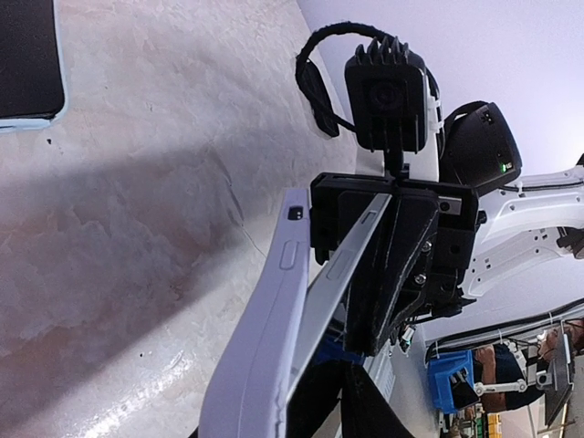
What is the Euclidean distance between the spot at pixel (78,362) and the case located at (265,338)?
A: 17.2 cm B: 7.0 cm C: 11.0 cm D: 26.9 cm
C
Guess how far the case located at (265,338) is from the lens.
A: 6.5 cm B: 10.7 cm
A
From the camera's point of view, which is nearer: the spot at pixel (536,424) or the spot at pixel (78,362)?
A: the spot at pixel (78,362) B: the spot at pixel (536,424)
A
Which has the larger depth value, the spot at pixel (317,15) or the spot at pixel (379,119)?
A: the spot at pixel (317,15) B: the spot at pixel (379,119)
A
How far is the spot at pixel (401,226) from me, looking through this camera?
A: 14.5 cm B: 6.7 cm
A
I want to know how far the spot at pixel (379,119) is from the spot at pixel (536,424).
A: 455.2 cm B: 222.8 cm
A
